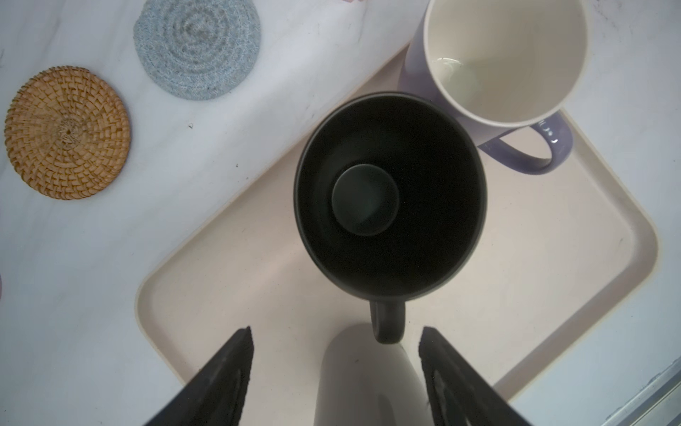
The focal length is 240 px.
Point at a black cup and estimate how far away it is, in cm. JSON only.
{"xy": [391, 190], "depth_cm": 20.4}
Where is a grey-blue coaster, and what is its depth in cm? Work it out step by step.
Pixel: (197, 39)
Endpoints: (136, 50), (258, 50)
Span in the image = 258 − 136 = 122 px
True span ≈ 10.6 cm
Distance = focal length × true span ÷ span in the image = 240 × 10.6 ÷ 122 = 20.9 cm
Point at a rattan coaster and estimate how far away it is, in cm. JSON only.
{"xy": [67, 127], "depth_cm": 20.8}
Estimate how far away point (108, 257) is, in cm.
21.2
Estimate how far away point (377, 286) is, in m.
0.118
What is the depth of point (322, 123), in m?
0.107
